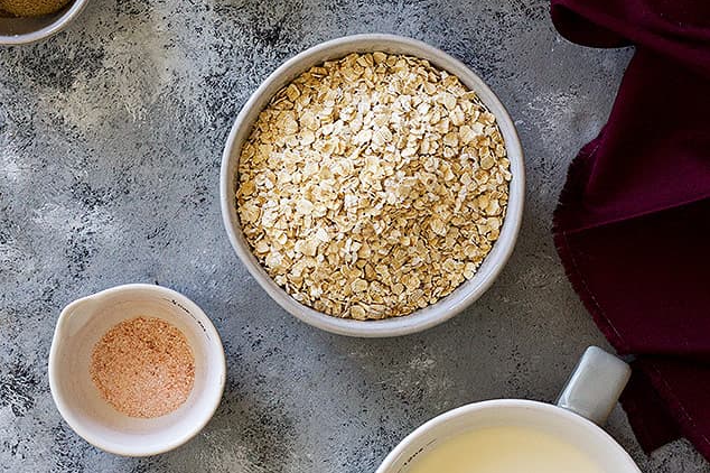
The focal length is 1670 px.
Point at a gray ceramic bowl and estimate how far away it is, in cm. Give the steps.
Pixel: (418, 315)
Endpoints: (279, 67), (467, 305)
Size in pixels = sqrt((467 - 279)^2 + (305 - 67)^2) = 303 px
Physical size: about 12.7 cm
Depth = focal length * physical size / size in pixels = 1670 * 12.7 / 303 = 70.0 cm
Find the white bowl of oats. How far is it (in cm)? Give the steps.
Pixel: (373, 185)
Endpoints: (222, 159), (521, 211)
Size in pixels = sqrt((521 - 222)^2 + (211 - 159)^2) = 303 px
Physical size: about 12.7 cm
Depth = focal length * physical size / size in pixels = 1670 * 12.7 / 303 = 70.0 cm
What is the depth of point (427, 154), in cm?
69.1
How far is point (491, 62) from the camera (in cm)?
74.5
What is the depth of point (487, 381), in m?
0.750
